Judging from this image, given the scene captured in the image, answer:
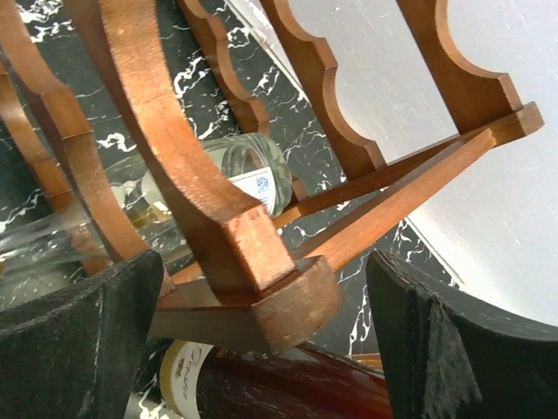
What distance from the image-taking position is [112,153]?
347 millimetres

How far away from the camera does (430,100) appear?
44.8 cm

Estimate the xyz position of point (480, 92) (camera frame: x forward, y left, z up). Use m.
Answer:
(0.231, -0.125, 0.073)

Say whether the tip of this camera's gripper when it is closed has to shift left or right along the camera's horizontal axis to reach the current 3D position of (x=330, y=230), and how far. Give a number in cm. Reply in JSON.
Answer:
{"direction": "right", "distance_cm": 2.6}

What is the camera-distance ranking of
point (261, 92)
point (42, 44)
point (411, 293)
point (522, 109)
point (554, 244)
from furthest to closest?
point (554, 244) → point (261, 92) → point (42, 44) → point (522, 109) → point (411, 293)

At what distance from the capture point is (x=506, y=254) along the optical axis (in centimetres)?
54.2

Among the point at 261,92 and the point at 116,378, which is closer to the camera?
the point at 116,378

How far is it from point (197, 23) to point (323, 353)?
365 mm

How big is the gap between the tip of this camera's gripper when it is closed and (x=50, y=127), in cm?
13.6

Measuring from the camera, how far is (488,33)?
371 mm

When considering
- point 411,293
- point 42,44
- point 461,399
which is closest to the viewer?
point 461,399

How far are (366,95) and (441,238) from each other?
9.80 inches

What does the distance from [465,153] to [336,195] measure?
5.84 inches

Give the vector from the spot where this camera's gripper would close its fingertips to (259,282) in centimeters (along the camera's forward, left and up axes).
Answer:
(-4.5, 0.0, -0.1)

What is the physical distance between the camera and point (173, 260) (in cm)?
34.2

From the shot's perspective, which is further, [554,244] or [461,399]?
[554,244]

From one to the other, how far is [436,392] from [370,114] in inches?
17.94

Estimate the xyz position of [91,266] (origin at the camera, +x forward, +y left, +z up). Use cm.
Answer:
(29.6, 14.7, -4.5)

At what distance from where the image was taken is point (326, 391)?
0.557 feet

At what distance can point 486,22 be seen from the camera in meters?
0.37

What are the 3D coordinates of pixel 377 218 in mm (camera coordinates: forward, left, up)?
(156, -41, -4)

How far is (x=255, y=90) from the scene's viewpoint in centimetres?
45.7

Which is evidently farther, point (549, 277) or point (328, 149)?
point (549, 277)

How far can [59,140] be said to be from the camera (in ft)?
0.63

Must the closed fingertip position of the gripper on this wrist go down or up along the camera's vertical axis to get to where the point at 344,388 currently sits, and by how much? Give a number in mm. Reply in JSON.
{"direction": "down", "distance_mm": 60}

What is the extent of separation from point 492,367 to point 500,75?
221 mm

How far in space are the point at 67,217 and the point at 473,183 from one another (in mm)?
466
